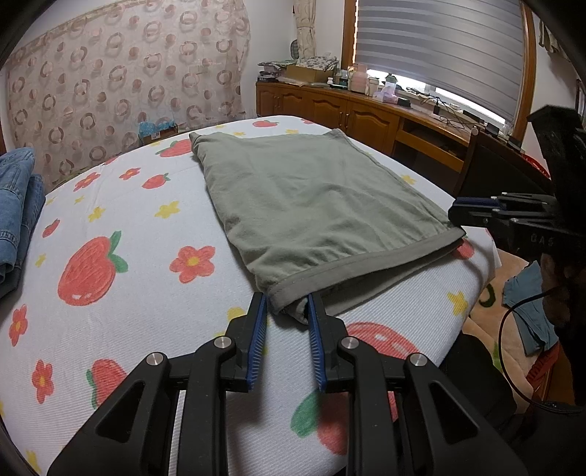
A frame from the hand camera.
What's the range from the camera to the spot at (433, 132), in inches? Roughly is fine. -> 38 inches.
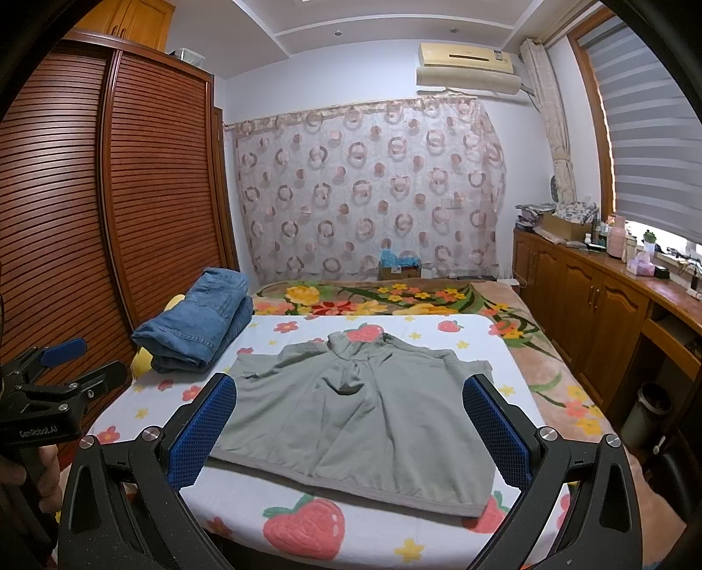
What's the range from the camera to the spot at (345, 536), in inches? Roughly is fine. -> 5 inches.
